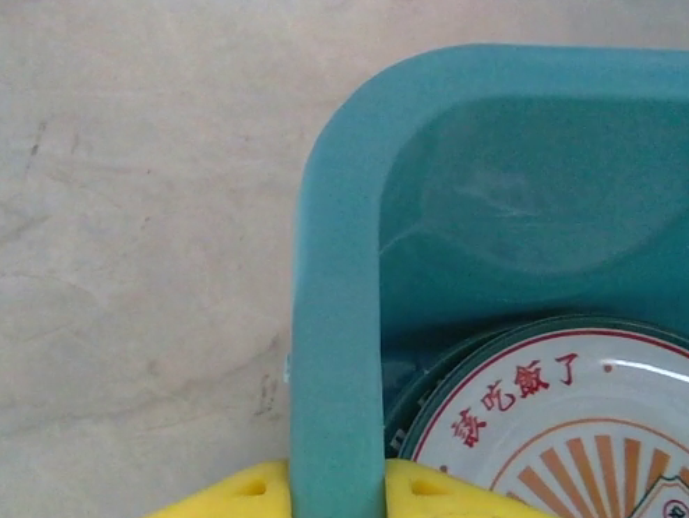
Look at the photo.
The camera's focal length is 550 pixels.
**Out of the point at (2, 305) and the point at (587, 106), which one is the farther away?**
point at (2, 305)

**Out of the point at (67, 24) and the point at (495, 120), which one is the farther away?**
point at (67, 24)

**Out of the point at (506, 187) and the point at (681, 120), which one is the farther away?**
point at (506, 187)

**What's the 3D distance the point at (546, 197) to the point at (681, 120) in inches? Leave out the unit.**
1.4

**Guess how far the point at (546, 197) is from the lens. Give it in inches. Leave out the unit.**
5.8

